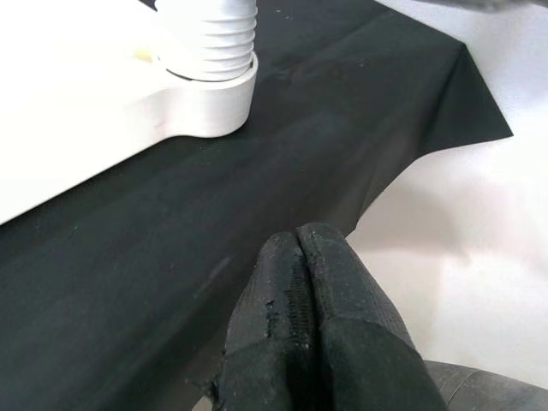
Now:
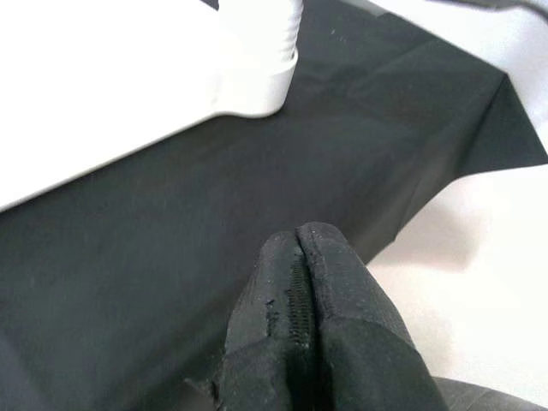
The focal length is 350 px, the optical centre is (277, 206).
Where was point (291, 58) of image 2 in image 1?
moved
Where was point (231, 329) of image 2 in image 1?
on the gripper
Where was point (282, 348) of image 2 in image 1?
on the gripper
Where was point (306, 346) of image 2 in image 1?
on the gripper
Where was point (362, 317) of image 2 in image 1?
on the gripper
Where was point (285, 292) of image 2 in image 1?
on the gripper
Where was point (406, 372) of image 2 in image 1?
on the gripper
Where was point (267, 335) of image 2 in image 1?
on the gripper
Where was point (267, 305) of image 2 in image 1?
on the gripper
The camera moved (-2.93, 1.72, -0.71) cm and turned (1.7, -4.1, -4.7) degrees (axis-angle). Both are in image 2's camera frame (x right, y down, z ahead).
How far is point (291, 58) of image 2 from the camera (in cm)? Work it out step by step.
Match in image 1: it moved, so can't triangulate
Depth by eye ≈ 23.4 cm
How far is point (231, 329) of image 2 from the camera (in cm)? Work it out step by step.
Match in image 1: it moves with the camera, so can't triangulate
Depth by eye ≈ 6.7 cm
